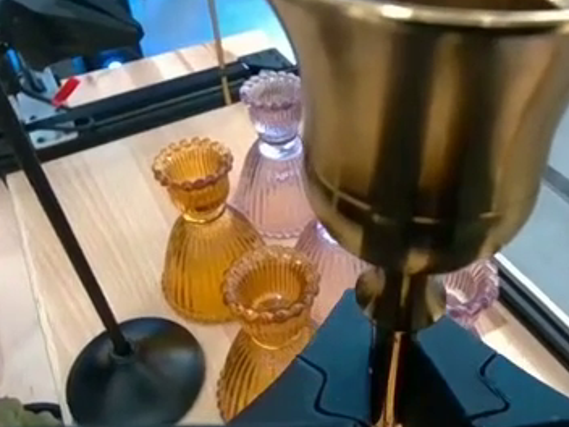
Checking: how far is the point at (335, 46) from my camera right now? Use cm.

5.8 centimetres

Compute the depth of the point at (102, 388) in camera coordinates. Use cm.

26.3 centimetres

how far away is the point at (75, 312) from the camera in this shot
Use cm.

31.4 centimetres

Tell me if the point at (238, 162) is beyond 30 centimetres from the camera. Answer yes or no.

yes

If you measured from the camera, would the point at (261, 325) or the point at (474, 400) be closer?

the point at (474, 400)

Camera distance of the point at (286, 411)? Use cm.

6.0 centimetres

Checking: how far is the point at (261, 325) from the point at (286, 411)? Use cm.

14.8 centimetres

